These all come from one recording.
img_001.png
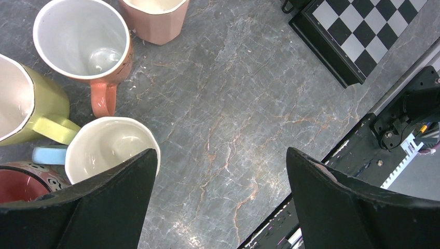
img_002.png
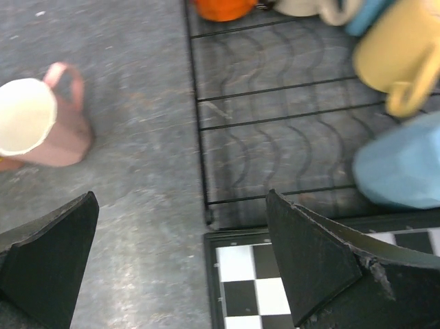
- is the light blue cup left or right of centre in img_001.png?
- Left
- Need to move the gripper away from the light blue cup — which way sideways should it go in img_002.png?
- Left
